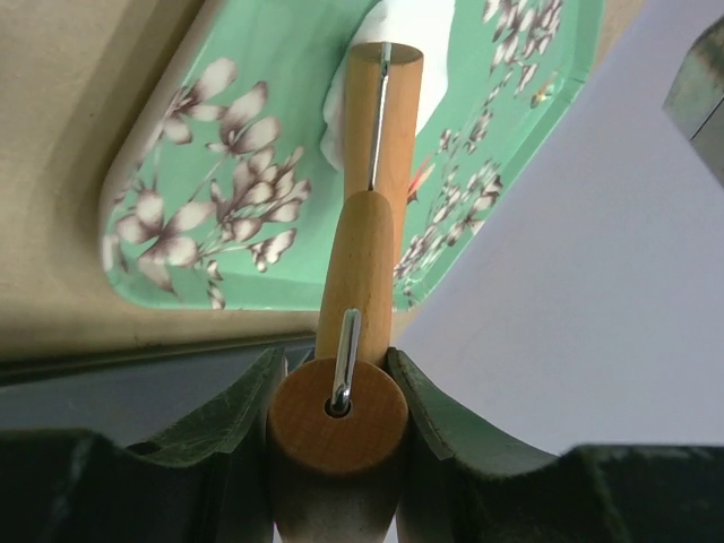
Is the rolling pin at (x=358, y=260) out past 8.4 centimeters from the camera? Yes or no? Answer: yes
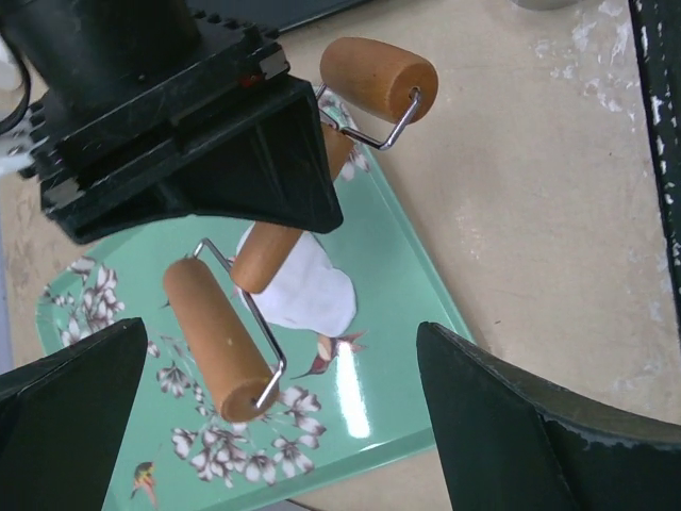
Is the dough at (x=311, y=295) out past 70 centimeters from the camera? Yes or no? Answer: no
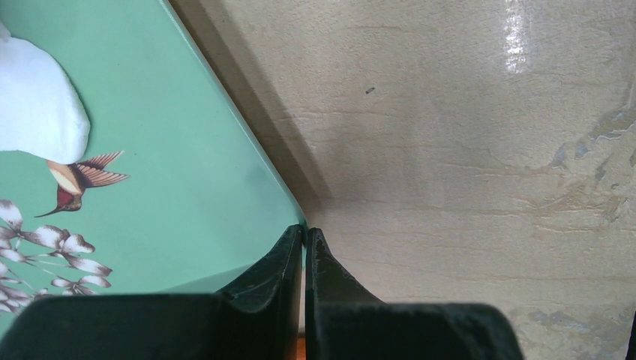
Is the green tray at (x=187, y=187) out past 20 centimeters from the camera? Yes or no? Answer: no
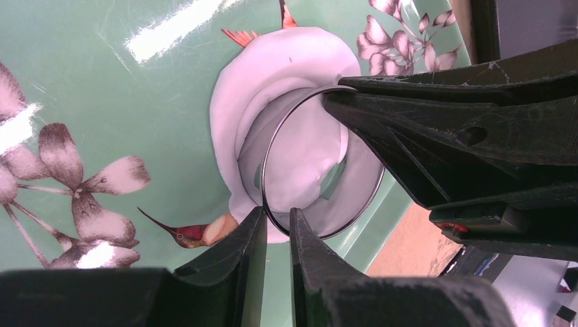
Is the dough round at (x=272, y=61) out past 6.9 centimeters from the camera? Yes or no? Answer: yes
